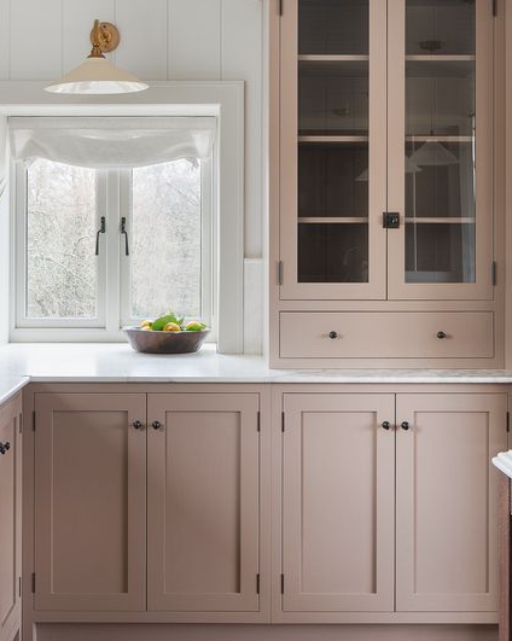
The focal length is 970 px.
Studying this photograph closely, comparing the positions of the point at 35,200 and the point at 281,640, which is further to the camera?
the point at 35,200

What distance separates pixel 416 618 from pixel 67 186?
2.17 meters

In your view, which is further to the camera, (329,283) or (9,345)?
(9,345)

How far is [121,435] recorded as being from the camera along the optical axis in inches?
124

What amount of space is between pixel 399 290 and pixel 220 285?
76 centimetres

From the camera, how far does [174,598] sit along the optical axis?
3154mm

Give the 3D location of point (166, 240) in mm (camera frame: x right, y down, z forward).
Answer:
(-371, -327, 3994)

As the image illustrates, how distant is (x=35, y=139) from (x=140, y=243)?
582 millimetres

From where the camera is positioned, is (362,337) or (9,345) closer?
(362,337)

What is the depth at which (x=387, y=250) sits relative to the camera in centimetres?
327

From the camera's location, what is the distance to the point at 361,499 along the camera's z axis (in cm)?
317

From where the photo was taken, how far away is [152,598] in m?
3.15

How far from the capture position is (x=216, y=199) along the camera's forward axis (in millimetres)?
3957

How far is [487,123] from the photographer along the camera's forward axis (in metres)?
3.26

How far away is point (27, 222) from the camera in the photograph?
399 cm

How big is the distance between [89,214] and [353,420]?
1.51 m

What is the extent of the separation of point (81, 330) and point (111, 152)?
2.40ft

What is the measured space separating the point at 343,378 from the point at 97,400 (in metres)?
0.80

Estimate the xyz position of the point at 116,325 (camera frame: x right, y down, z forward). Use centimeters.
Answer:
(-57, 2, 398)

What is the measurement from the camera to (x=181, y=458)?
10.3 ft

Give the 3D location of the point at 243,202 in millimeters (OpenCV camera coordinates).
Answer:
(-49, -449, 3698)
